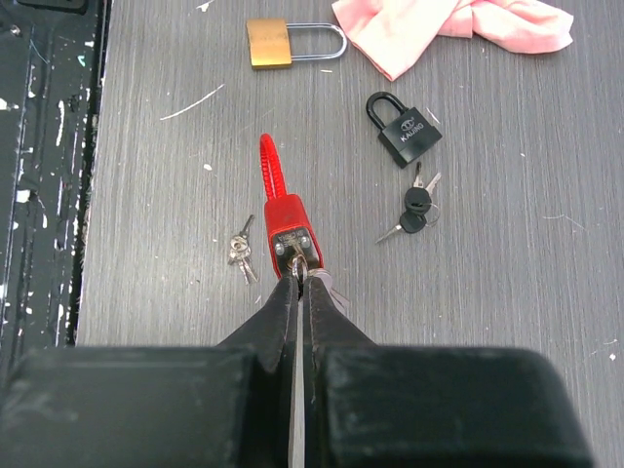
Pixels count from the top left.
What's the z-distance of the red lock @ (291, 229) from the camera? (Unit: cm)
14.6 cm.
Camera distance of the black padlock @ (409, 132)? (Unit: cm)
42.2 cm.
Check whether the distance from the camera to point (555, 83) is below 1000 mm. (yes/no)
Yes.
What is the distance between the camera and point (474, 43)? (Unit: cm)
Somewhere near 47.8 cm.
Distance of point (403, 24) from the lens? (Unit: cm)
43.7 cm, roughly.
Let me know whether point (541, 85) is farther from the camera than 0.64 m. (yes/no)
No.
